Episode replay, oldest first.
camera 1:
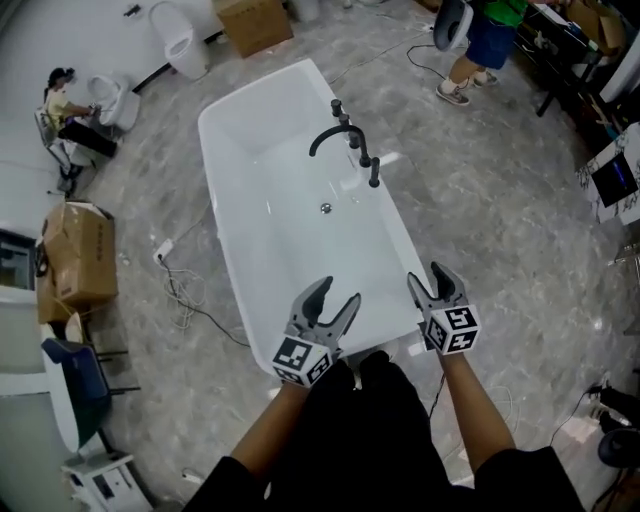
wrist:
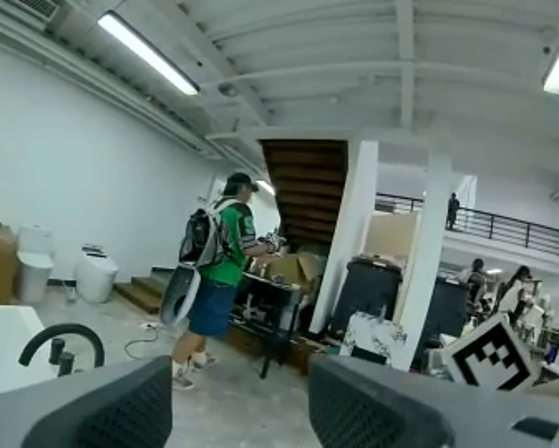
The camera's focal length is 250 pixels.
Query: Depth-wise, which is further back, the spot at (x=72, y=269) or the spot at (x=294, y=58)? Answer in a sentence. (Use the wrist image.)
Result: It would be the spot at (x=72, y=269).
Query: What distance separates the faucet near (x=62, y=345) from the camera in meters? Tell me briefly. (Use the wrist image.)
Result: About 0.58 m from the camera.
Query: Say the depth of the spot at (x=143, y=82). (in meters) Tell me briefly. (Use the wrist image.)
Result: Depth: 2.83 m.
